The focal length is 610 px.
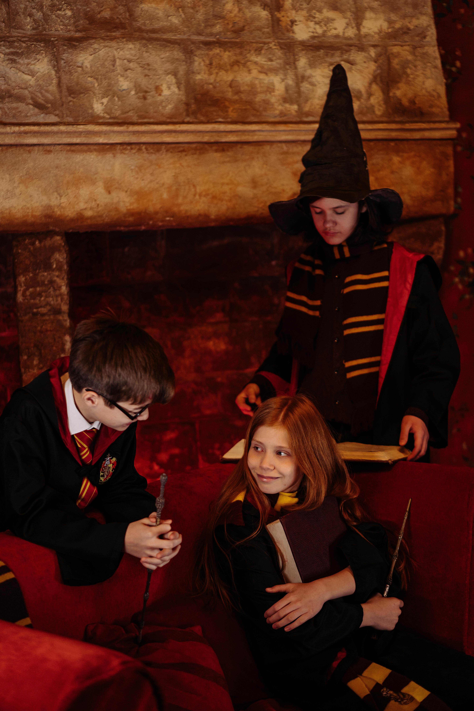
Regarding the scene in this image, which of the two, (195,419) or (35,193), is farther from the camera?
(195,419)

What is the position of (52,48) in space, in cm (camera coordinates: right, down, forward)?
(-70, -117, 233)

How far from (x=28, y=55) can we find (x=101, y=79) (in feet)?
0.90

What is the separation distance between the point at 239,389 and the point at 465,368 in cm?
109

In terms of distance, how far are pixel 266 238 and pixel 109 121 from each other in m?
0.95

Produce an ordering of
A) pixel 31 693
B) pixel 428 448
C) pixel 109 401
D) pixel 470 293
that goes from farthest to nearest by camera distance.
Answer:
pixel 470 293
pixel 428 448
pixel 109 401
pixel 31 693

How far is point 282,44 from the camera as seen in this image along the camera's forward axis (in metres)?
2.56

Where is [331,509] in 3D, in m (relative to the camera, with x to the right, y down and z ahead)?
(0.24, 0.40, 1.57)

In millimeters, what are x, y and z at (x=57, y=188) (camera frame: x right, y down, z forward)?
(-698, -651, 2371)

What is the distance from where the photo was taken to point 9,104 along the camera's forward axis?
90.5 inches

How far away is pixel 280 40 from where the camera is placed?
2557 millimetres

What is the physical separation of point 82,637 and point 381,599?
2.35 feet

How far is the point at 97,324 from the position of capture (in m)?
1.43

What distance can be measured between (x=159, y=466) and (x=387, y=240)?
1.50 m

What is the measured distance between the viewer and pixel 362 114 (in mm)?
2627

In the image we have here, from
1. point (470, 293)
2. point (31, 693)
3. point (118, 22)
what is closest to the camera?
point (31, 693)

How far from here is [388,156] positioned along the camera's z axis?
104 inches

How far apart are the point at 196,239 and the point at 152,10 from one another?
96 cm

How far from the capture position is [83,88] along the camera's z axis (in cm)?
237

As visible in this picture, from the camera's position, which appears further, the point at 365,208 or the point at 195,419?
the point at 195,419

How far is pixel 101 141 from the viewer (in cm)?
238

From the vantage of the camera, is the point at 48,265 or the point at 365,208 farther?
the point at 48,265

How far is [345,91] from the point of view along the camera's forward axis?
80.1 inches
